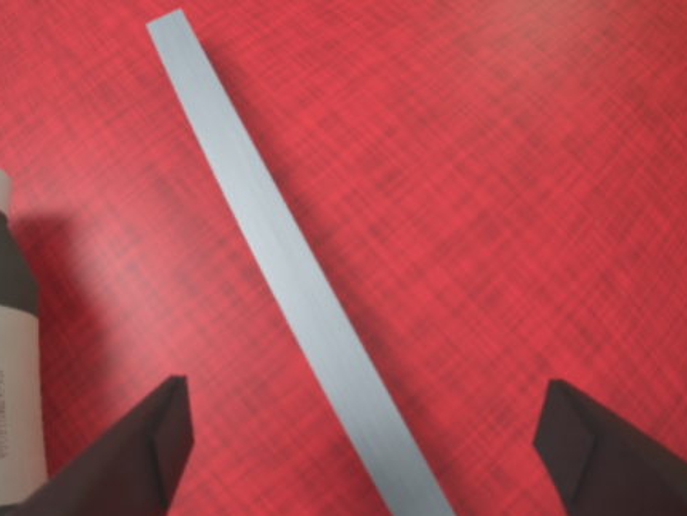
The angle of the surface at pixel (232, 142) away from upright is 90°.
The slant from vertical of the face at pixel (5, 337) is 15°.
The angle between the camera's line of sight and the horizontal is 74°.
